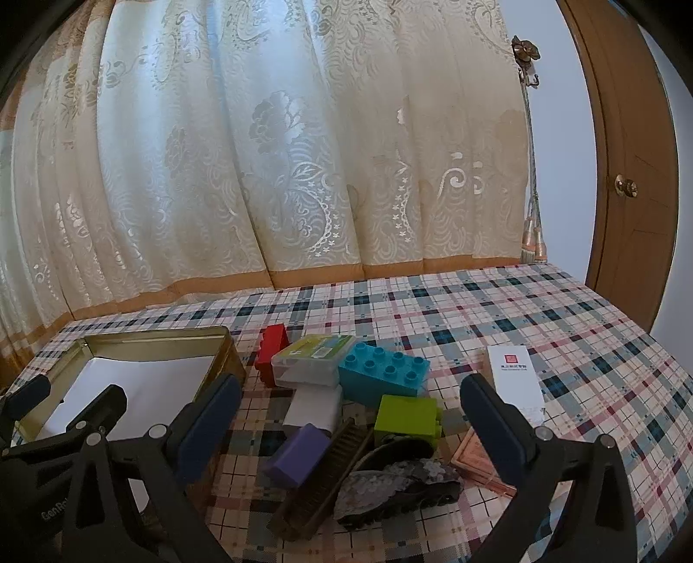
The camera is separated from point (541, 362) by 0.212 m.
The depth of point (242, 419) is 0.198 m.
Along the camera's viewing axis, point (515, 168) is 0.333 m out.
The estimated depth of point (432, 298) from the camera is 0.355 m.
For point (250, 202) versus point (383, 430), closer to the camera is point (383, 430).
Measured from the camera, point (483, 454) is 0.133 m away.
